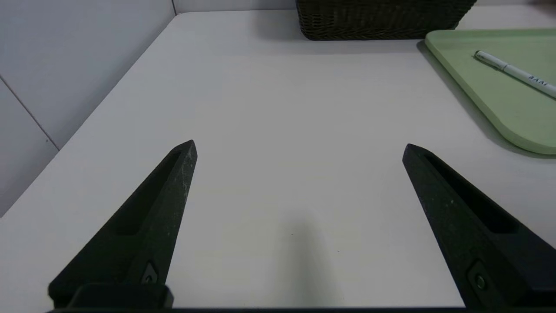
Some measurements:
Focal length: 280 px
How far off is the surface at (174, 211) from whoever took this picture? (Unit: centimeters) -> It's roughly 9.7 cm from the lens.
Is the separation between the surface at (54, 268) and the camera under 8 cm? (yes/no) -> No
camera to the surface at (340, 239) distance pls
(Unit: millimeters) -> It's 194 mm away.
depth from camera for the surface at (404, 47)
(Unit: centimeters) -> Somewhere near 41.8 cm.
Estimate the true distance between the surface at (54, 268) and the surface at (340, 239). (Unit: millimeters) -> The distance is about 193 mm.
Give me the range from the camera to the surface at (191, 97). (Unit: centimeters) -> I'd estimate 33.6 cm.
